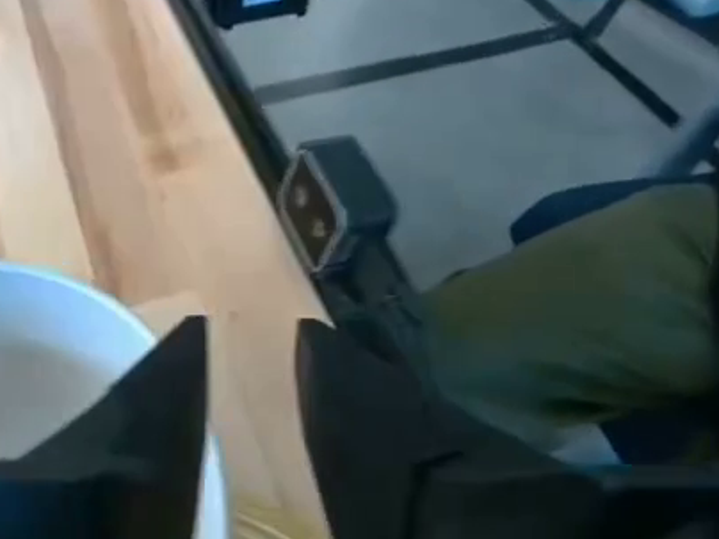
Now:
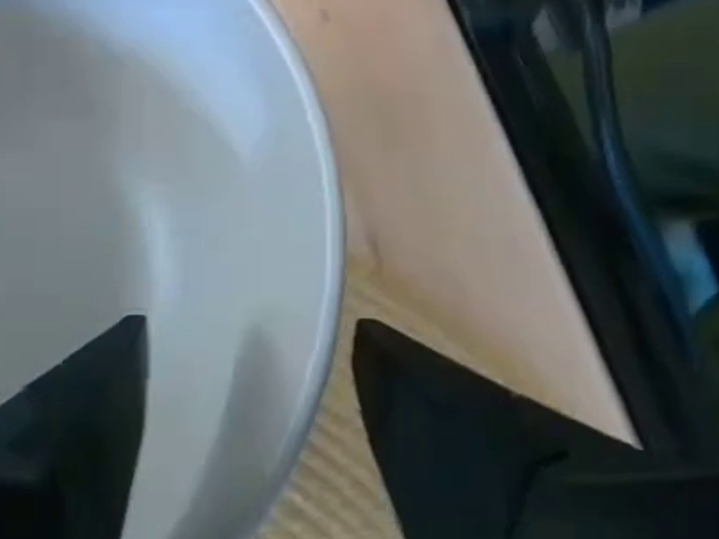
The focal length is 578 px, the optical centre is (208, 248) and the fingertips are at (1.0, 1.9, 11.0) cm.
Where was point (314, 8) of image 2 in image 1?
[226, 311]
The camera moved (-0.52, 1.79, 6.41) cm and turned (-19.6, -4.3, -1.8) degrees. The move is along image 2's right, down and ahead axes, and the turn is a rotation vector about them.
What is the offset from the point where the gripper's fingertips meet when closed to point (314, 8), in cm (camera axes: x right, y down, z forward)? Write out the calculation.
Same point in image 1: (226, 311)
Lens distortion: small
Without the rotation = (226, 311) rotated by (19.6, 4.3, 1.8) degrees = (272, 112)
Parallax in y = 112 - 8 = 104 px
Pixels from centre = 112 - 248 = -136 px
Depth = (focal length * move down - pixels from centre * move ahead) / parallax = (578 * 1.79 - (-136) * 6.41) / 104 = (1034.62 - (-871.76)) / 104 = 1906.38 / 104 = 18.3 cm
Right of the camera = (x - centre x) * depth / focal length = (314 - 208) * 18.3 / 578 = 3.4 cm
Down from the camera = (y - centre y) * depth / focal length = (8 - 248) * 18.3 / 578 = -7.6 cm
From the fingertips = (right, down, depth) - fingertips = (3.4, -7.6, 18.3) - (1.0, 1.9, 11.0) = (2.4, -9.5, 7.3) cm
Between the fingers? no
